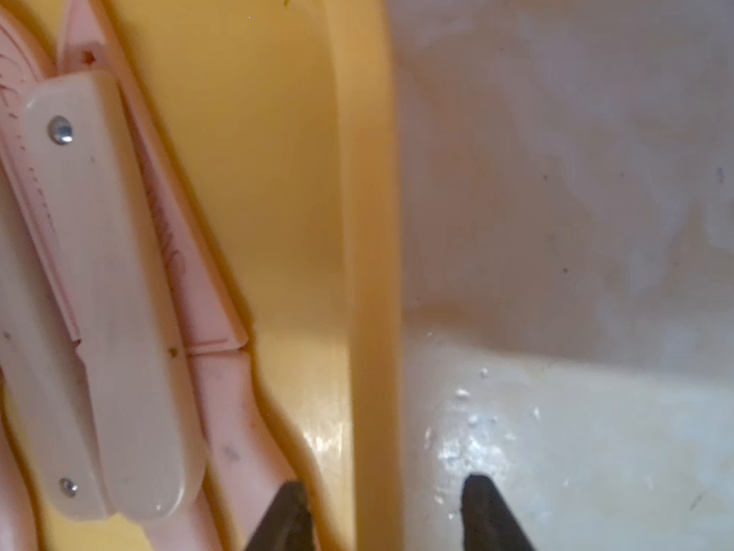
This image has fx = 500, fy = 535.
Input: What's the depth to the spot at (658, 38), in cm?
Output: about 10.3 cm
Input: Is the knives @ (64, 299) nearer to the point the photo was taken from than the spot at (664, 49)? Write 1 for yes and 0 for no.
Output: 0
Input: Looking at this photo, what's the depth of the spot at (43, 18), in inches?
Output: about 4.8 in
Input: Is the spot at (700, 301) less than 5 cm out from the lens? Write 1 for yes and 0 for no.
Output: 0
